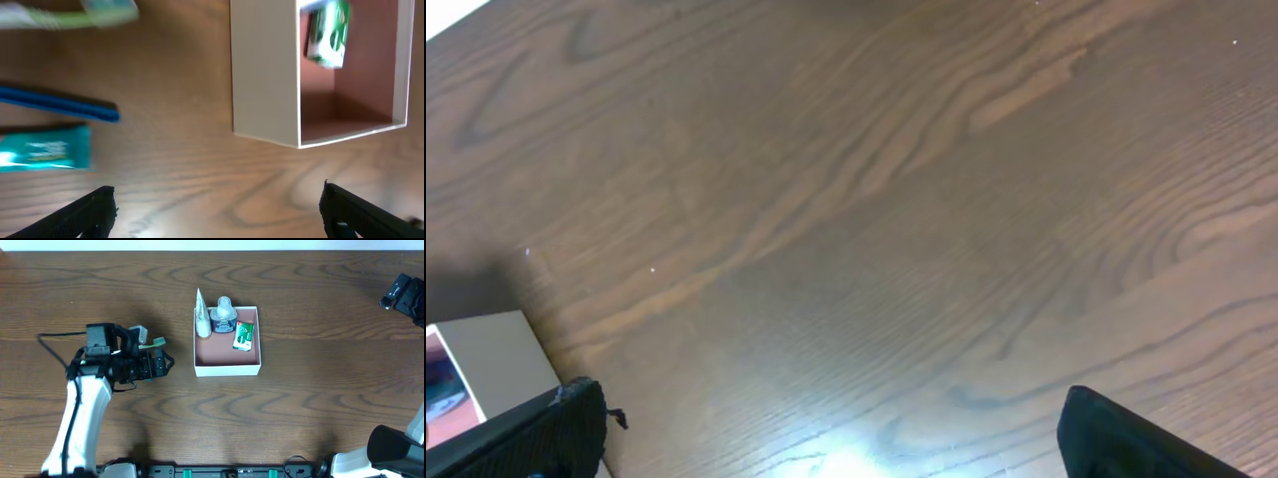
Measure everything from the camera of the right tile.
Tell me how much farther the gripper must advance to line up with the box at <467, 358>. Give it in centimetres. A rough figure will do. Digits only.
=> 22
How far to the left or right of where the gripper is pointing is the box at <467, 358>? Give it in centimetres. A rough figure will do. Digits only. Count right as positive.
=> -28
